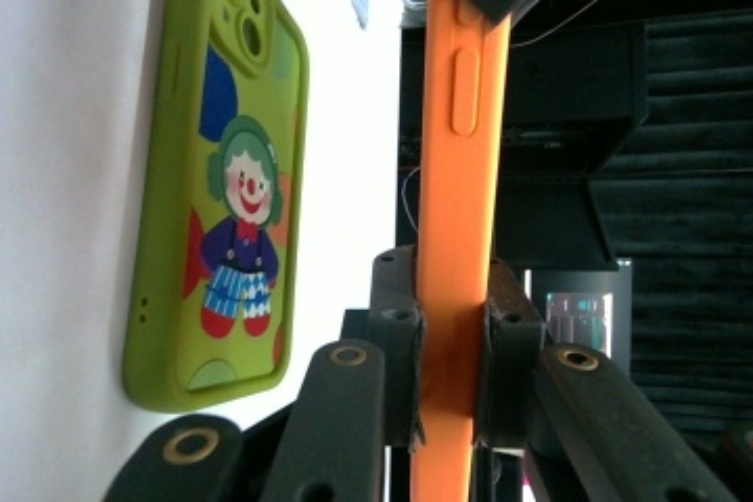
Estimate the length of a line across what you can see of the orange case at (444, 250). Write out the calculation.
True size ≈ 1.2 cm
Endpoints: (419, 249), (488, 252)
Size in pixels = √((488 - 419)² + (252 - 249)²) = 69 px
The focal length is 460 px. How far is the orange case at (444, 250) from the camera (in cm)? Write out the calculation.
Distance = focal length × true size / size in pixels = 460 × 1.2 / 69 = 8.0 cm
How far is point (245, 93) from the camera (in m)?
0.157
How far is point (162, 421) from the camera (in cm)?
13.3
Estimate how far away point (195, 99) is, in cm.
13.0
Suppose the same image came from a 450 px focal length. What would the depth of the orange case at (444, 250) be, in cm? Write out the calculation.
Distance = focal length × true size / size in pixels = 450 × 1.2 / 69 = 7.8 cm
